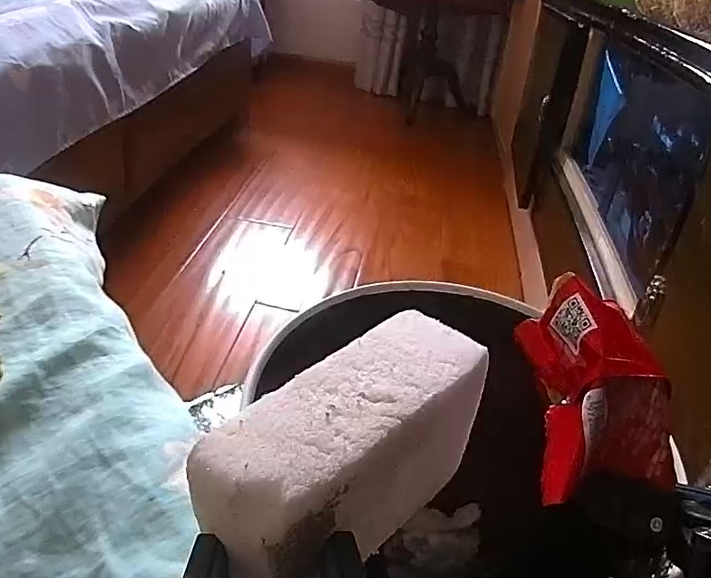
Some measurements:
Which is the more distant of the spot at pixel (333, 82) and the spot at pixel (75, 346)? The spot at pixel (333, 82) is further away.
How far back from the lens is the spot at pixel (377, 32) (m)? Looks like 2.16 metres.
Find the distance between the spot at pixel (310, 191) and the spot at pixel (377, 32). Answer in m. I'd say 1.12 metres.
Depth of the spot at pixel (374, 175) from the viewer (m)? That's 1.58 metres.
If I'm looking through this camera, how far away is the spot at pixel (310, 191) (m)? The camera is 1.43 metres from the spot at pixel (310, 191).
Does the camera see the spot at pixel (460, 192) from a shorter distance than the spot at pixel (150, 181)? no
